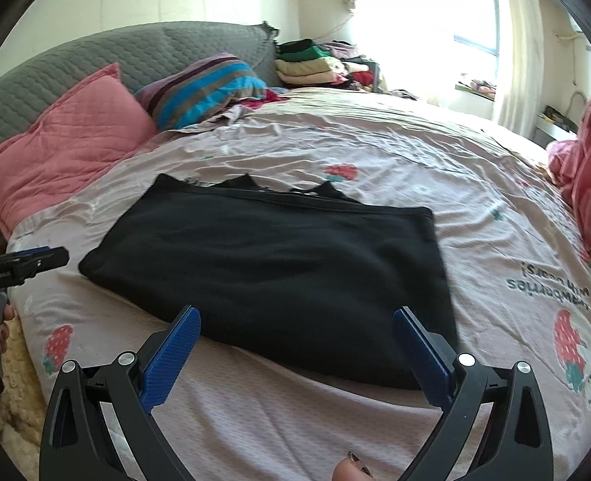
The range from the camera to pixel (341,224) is 11 in.
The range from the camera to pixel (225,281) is 8 in.
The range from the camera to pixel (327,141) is 20 in.
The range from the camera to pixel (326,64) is 57 in.
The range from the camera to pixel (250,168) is 17 in.
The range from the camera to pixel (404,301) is 7 in.
